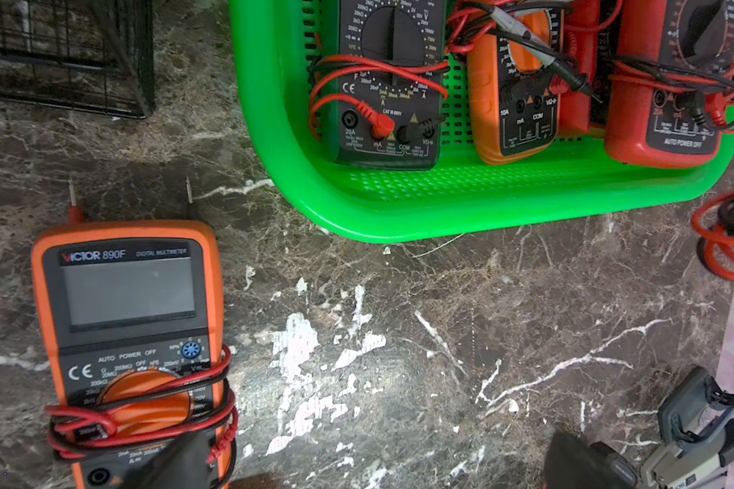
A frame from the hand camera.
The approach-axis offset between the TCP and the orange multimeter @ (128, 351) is 8.2 cm.
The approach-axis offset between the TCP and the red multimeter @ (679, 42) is 20.1 cm.
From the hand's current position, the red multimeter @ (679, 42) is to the right.
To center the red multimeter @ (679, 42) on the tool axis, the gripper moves 19.7 cm to the right and 9.6 cm up.
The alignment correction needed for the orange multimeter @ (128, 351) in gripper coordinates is 12.9 cm to the left and 4.1 cm down.
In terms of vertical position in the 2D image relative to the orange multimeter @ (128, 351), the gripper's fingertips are further down.
